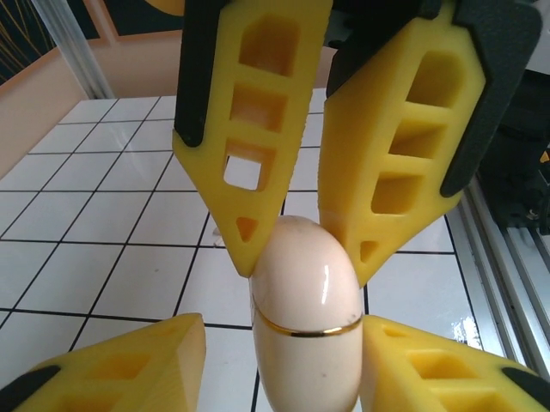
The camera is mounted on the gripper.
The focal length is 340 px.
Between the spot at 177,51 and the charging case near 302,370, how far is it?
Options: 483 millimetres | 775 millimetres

775 millimetres

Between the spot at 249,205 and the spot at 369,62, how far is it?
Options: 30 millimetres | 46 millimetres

46 millimetres

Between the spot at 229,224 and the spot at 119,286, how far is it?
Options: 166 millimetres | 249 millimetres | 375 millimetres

375 millimetres

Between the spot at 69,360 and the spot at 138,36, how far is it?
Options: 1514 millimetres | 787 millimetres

787 millimetres

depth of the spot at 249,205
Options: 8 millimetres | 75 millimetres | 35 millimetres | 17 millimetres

75 millimetres

